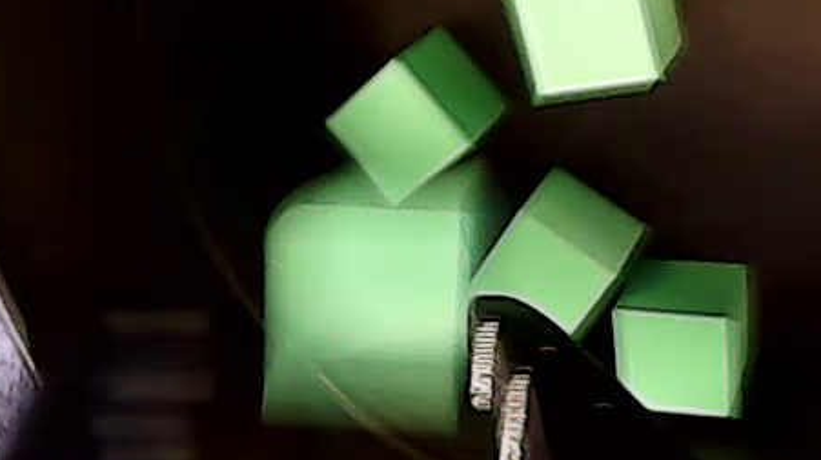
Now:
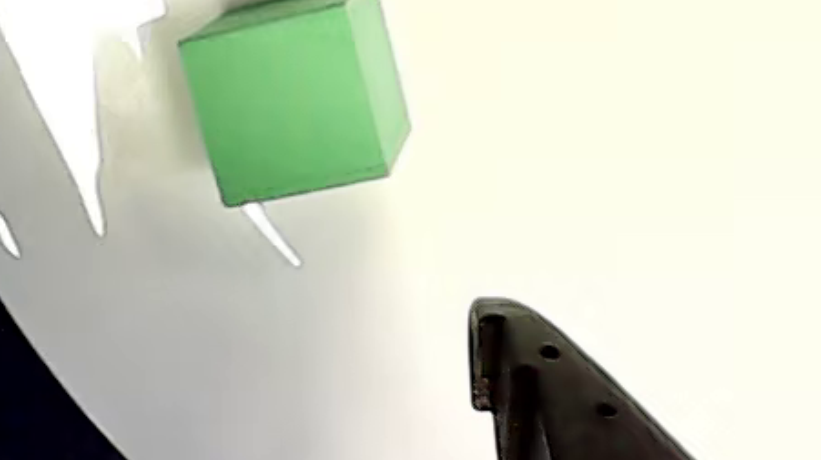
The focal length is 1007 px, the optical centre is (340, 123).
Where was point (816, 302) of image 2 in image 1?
out of view
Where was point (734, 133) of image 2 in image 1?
out of view
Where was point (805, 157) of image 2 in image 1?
out of view
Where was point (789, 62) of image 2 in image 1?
out of view
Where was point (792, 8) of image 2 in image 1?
out of view
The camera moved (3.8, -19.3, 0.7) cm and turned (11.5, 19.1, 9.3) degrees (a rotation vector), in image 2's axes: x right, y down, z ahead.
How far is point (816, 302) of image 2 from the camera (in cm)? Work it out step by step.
In image 1: out of view, so can't triangulate
Depth ≈ 12.5 cm
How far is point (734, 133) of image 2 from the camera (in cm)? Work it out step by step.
In image 1: out of view, so can't triangulate
Depth ≈ 12.1 cm
